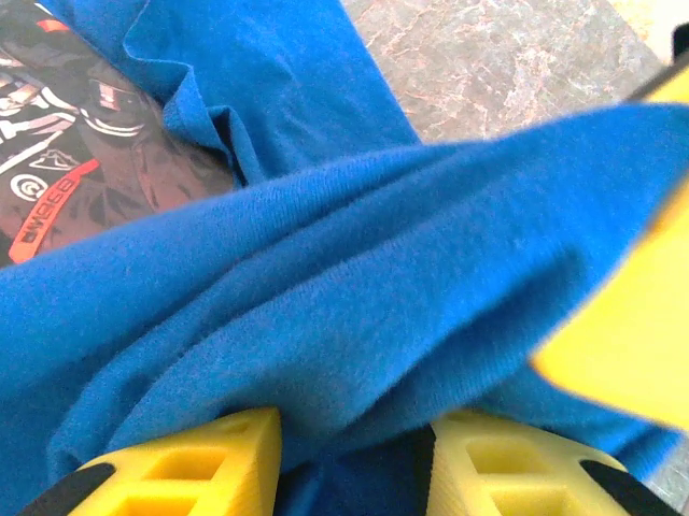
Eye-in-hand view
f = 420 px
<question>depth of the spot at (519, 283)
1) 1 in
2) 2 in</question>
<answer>2)</answer>
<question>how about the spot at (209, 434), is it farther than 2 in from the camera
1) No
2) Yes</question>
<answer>2)</answer>
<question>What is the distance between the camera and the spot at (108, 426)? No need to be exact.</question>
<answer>3 in</answer>
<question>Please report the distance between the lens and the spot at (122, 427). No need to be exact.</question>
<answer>3 in</answer>
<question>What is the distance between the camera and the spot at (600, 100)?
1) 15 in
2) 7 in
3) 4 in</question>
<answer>1)</answer>
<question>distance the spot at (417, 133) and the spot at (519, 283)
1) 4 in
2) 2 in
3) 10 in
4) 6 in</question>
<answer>3)</answer>
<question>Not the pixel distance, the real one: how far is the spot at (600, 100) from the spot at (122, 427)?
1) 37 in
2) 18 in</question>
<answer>2)</answer>
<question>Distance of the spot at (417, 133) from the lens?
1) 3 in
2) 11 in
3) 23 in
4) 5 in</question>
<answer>2)</answer>
